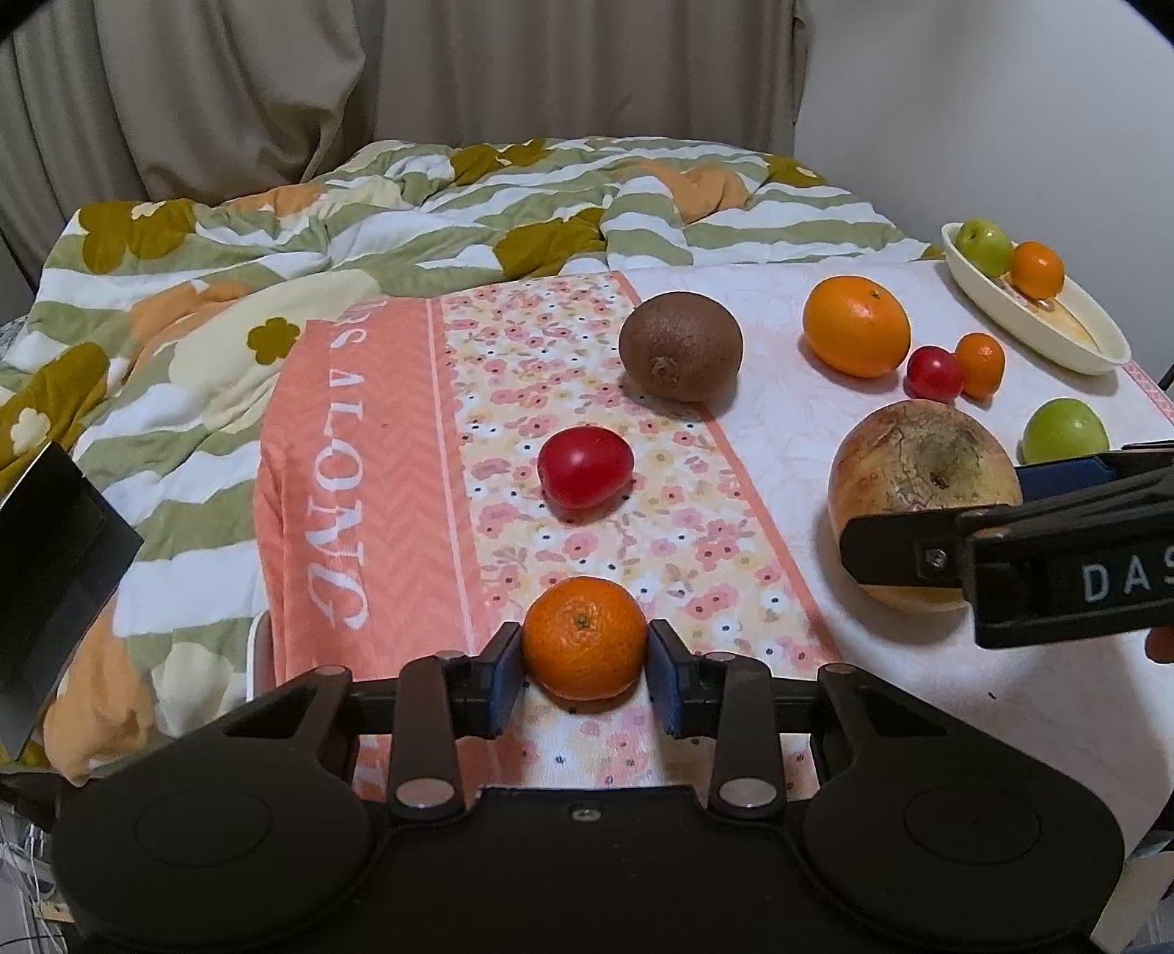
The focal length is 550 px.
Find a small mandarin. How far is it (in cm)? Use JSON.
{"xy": [585, 637], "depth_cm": 13.7}
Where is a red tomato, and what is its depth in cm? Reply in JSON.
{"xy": [585, 468], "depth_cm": 18.9}
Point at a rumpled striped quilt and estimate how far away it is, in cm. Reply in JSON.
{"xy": [412, 221], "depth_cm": 70.9}
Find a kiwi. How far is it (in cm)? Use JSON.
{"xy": [679, 346], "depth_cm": 21.3}
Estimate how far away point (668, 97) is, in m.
1.155
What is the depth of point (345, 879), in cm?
4.3
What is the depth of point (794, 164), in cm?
101.8
